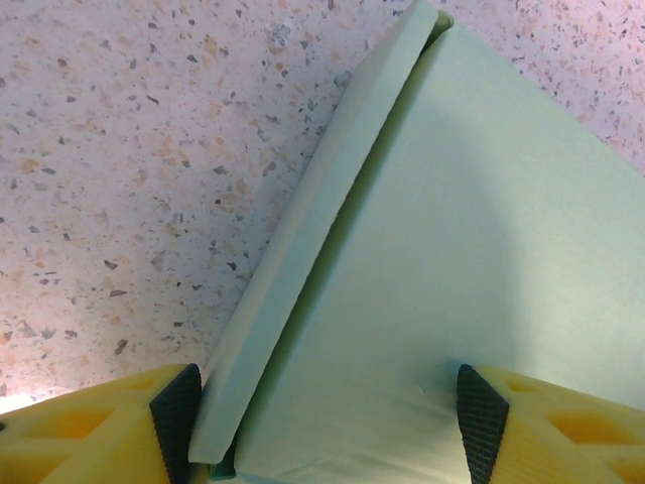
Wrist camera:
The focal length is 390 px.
point [279, 34] or the box at [474, 232] in front: The box at [474, 232].
point [463, 464] depth (from camera): 3.9 inches.
farther target (point [302, 234], point [221, 342]): Point [221, 342].
point [533, 32] depth from viewpoint: 5.4 inches.
point [463, 464] to the box at [474, 232] dist: 2.3 inches.
point [144, 243] observed depth: 4.0 inches.
depth at point [215, 325]: 4.3 inches.
